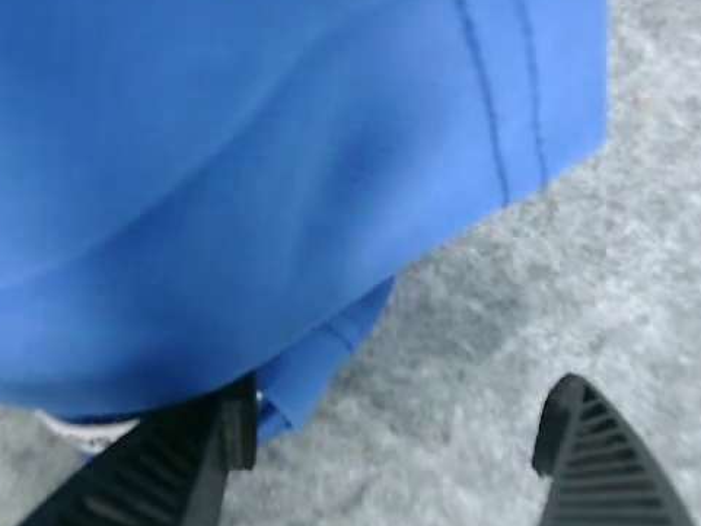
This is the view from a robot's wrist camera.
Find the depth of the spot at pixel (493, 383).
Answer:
154 millimetres.
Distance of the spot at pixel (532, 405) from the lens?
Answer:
152 millimetres.
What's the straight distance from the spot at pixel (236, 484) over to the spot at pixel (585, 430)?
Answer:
84 millimetres.
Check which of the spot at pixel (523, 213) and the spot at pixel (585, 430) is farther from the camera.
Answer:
The spot at pixel (523, 213).
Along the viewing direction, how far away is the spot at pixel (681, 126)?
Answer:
169 millimetres.
